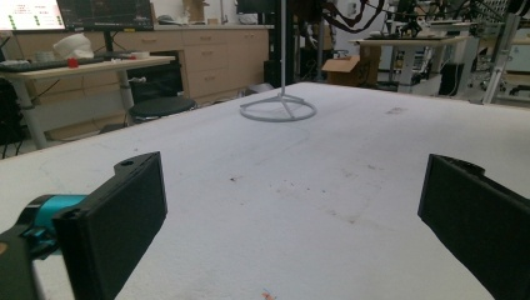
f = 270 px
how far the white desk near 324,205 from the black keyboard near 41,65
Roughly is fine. 149 cm
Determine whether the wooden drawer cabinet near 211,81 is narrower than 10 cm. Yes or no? No
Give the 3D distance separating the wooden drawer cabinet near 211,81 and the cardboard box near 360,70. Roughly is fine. 157 cm
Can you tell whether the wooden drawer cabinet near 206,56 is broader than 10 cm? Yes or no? Yes
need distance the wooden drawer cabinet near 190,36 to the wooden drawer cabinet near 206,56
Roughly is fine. 27 cm
